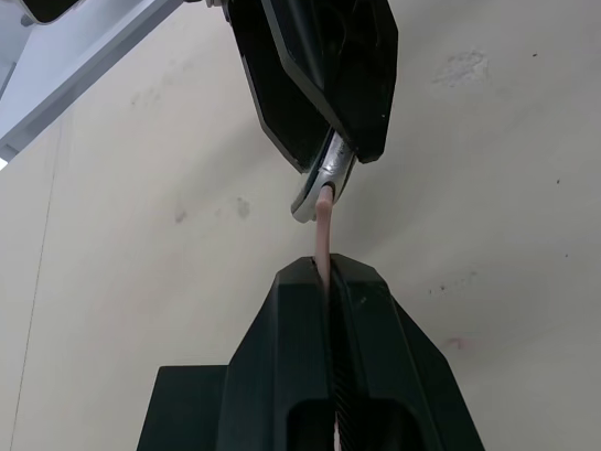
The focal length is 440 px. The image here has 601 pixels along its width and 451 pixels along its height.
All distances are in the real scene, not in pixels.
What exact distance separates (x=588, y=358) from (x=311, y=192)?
94 mm

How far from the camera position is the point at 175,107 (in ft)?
1.252

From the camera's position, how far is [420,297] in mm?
162

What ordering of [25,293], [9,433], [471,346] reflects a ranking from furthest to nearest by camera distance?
[25,293], [9,433], [471,346]

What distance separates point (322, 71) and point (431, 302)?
10.0 centimetres

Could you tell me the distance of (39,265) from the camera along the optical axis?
368 millimetres

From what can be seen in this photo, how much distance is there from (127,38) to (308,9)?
29.42 inches

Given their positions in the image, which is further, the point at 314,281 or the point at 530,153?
the point at 530,153

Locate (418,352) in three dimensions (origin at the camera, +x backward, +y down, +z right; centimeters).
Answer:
(-6.9, 2.0, 1.8)

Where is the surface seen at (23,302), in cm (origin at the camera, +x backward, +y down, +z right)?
(-34.5, 6.3, -22.6)

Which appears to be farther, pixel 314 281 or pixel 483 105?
pixel 483 105

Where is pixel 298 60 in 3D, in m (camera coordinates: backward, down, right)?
(-0.094, -0.036, -0.001)

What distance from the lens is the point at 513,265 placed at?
0.494 ft

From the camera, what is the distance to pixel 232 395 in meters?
0.063

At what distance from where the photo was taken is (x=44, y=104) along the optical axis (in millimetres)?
776

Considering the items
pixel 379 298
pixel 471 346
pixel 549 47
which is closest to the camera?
pixel 379 298

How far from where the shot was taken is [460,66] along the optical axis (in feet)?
0.714

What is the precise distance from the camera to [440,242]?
17.0 centimetres

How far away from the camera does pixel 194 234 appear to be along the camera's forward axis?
263 millimetres

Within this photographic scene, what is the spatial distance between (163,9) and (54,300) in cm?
57.1

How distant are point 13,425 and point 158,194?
6.78 inches

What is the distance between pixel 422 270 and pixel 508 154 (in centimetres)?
5.9

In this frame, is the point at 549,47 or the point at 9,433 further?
the point at 9,433
